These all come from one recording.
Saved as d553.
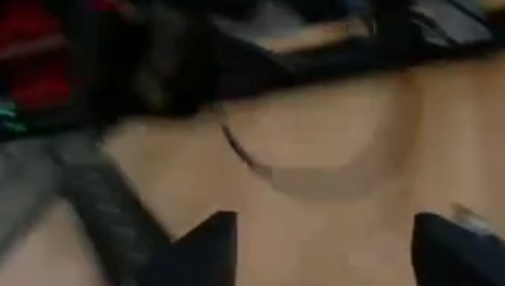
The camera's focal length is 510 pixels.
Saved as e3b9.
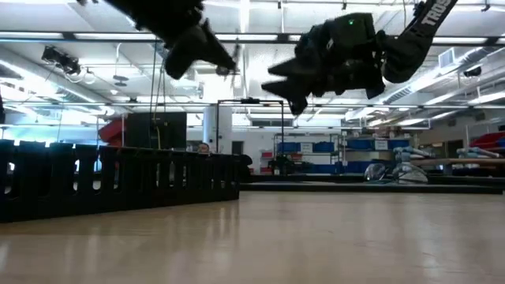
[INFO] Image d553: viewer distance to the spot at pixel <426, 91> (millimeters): 485
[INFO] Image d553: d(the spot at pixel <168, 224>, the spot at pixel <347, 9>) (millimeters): 331
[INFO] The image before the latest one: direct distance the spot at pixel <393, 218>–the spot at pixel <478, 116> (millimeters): 134
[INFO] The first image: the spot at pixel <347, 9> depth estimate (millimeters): 156
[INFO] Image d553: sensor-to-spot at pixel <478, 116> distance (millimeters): 423
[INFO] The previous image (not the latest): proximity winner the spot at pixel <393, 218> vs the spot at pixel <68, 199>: spot at pixel <393, 218>
